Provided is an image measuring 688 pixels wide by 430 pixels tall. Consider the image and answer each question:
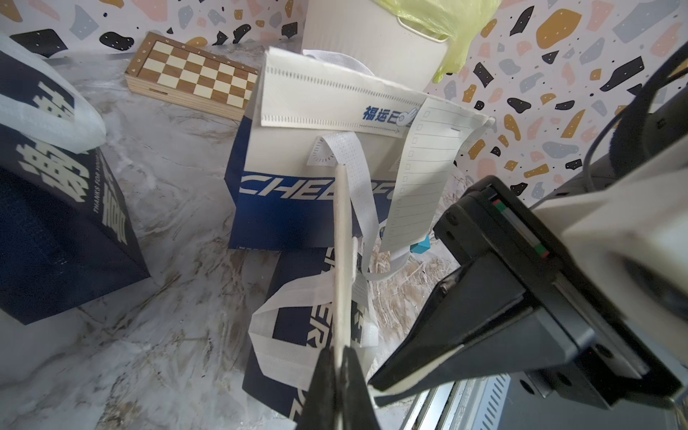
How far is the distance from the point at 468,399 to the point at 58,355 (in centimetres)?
51.5

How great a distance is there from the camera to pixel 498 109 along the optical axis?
23.20 inches

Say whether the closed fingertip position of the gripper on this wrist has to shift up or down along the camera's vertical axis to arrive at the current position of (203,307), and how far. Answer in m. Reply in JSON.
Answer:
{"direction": "down", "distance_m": 0.046}

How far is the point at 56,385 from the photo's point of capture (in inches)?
8.84

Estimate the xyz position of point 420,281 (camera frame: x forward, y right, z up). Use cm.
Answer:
(44.2, 14.8, -9.9)

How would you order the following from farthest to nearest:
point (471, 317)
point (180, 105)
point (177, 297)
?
1. point (180, 105)
2. point (177, 297)
3. point (471, 317)

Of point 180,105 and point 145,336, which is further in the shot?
point 180,105

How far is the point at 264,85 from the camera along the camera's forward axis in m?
0.128

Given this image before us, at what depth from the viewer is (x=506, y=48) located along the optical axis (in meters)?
0.535

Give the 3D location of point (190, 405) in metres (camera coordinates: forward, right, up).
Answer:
(0.253, -0.157, -0.178)

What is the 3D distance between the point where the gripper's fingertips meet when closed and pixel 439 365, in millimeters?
48

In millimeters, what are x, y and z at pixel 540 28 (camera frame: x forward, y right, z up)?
(492, 408, 373)

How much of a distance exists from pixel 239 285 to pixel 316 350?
20.1cm

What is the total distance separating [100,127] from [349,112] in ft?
0.766

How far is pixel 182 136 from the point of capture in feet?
1.277

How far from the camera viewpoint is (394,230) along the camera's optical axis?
0.770 feet

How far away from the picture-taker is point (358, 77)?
0.469ft

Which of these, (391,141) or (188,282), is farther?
(188,282)

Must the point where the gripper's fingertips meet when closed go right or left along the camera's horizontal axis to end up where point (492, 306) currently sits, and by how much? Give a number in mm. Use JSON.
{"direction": "right", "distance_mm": 66}

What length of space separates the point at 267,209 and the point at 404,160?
5.07 inches

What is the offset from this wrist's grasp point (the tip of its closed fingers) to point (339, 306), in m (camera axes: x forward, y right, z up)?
(0.000, 0.000, 0.020)

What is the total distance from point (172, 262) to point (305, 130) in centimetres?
25.9

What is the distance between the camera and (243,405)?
0.269 metres

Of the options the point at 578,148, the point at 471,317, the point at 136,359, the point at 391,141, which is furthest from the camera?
the point at 578,148

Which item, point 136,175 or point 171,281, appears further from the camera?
point 136,175

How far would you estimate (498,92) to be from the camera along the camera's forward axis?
0.576 meters

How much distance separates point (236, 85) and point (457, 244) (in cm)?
46.4
